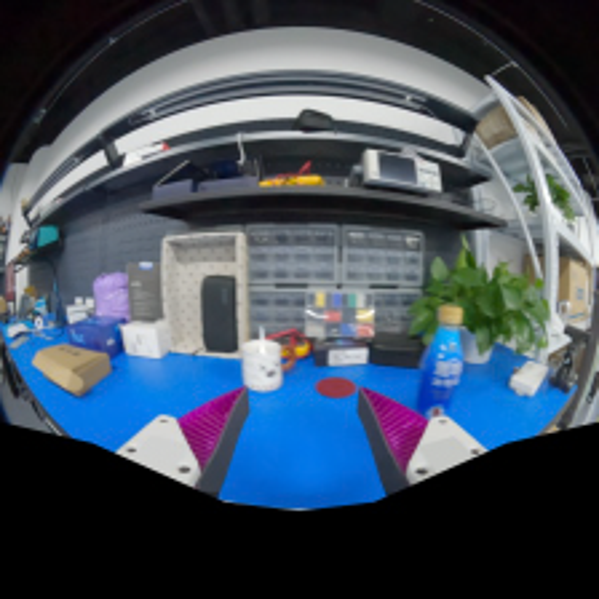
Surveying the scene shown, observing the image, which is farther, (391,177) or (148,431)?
(391,177)

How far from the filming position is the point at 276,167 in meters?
0.697

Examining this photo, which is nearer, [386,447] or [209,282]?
[386,447]

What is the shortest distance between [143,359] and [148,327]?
0.294 ft

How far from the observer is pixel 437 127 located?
25.35 inches

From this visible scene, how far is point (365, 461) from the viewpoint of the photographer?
23.8 centimetres

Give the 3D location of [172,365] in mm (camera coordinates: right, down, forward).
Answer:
(-318, 165, 499)

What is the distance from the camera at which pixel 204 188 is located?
1.857 feet

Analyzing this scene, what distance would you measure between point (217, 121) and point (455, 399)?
3.665 ft

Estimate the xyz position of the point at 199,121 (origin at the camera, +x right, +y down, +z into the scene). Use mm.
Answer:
(-408, -706, 656)

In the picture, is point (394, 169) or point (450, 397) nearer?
point (450, 397)

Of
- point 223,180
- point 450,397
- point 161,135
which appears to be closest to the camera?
point 450,397

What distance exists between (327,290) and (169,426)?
0.539 meters

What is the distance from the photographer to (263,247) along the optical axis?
62.7cm

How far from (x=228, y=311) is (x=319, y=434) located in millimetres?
380

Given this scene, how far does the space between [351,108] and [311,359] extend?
0.891 metres

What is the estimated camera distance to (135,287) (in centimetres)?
55.7

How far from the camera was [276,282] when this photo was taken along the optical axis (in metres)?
0.643

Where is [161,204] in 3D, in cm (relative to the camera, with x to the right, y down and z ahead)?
(-37.6, -25.3, 51.0)

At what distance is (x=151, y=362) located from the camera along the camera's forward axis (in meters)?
0.494

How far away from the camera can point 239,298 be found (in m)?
0.566

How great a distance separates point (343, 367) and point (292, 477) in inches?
13.21

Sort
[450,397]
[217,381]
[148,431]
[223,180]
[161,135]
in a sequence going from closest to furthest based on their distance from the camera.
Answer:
1. [148,431]
2. [450,397]
3. [217,381]
4. [223,180]
5. [161,135]
